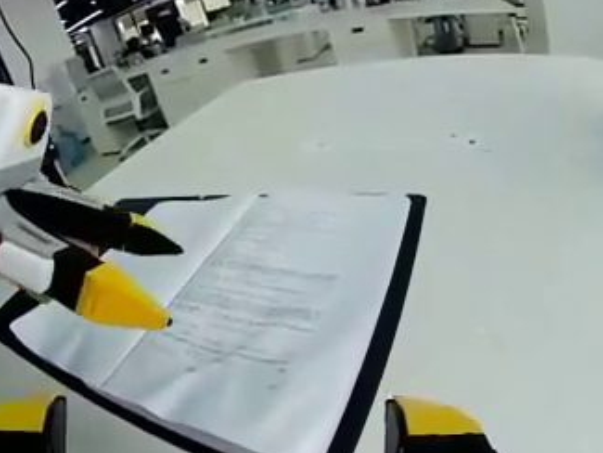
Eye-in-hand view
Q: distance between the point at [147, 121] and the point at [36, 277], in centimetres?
approx. 348.0 centimetres
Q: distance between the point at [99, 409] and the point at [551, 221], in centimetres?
approx. 44.0 centimetres
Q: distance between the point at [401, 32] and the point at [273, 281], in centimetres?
approx. 259.3 centimetres
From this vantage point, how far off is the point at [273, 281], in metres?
approx. 0.341 metres
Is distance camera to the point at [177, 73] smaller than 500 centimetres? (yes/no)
yes
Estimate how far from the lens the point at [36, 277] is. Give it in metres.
approx. 0.164 metres
